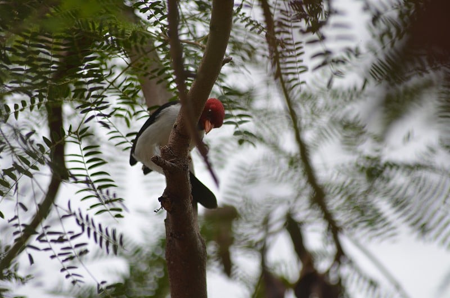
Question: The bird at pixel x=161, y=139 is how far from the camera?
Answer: About 683 mm.

